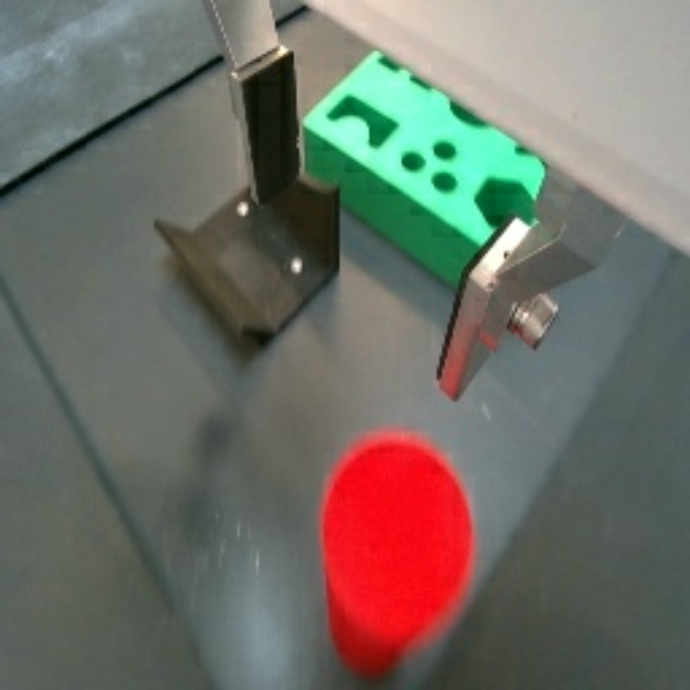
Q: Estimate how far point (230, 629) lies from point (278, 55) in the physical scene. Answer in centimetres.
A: ~24.2cm
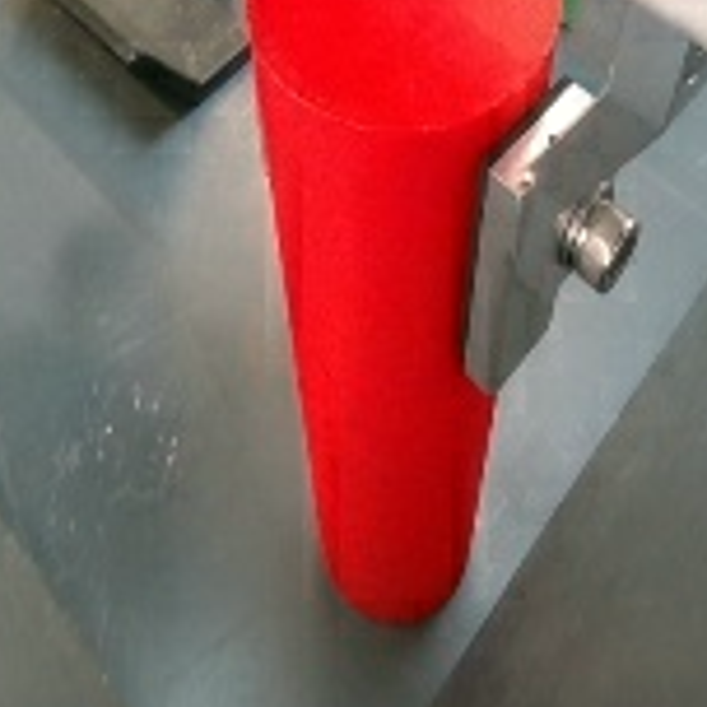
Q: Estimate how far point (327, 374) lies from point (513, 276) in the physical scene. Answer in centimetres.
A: ~4.7cm
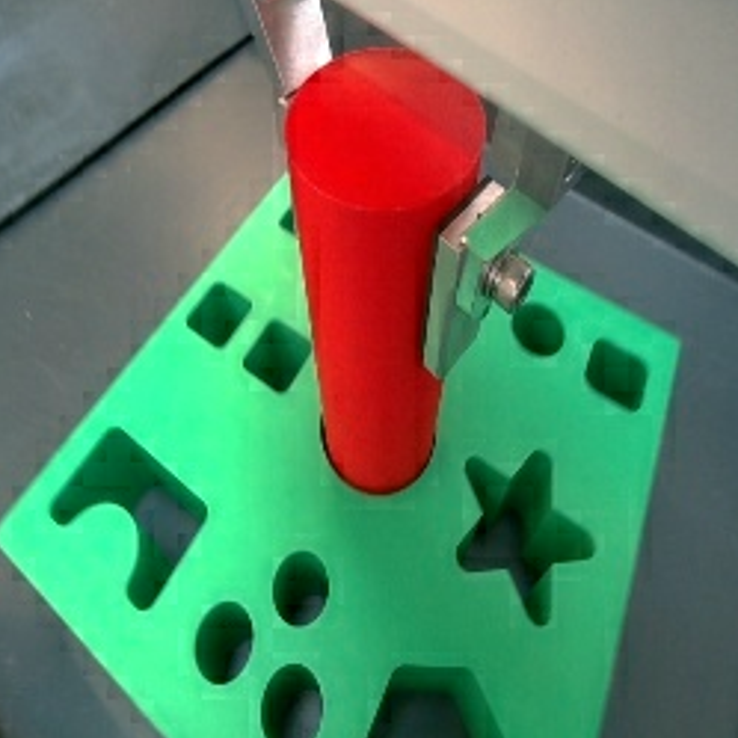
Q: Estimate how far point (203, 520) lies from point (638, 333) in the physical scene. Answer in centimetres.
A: ~23.1cm
